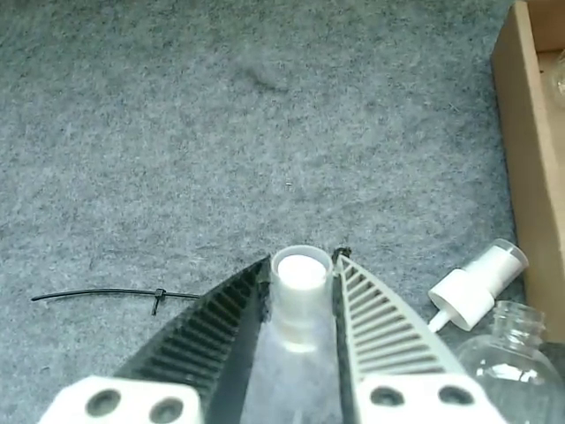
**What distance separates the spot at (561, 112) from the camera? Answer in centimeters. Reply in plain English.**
The depth of the spot at (561, 112) is 20.4 cm.

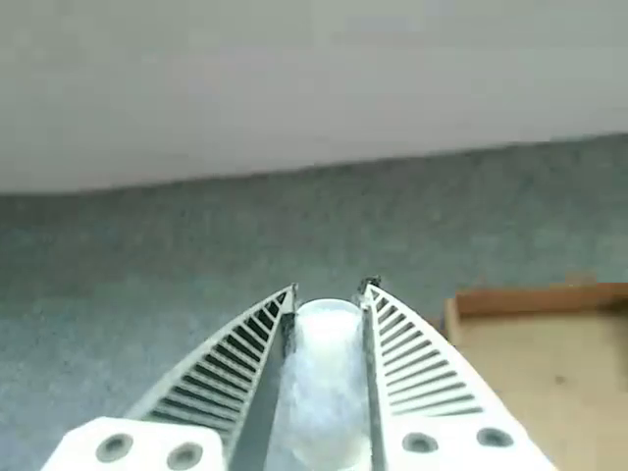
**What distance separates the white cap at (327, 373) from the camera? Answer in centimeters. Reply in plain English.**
The depth of the white cap at (327, 373) is 12.3 cm.

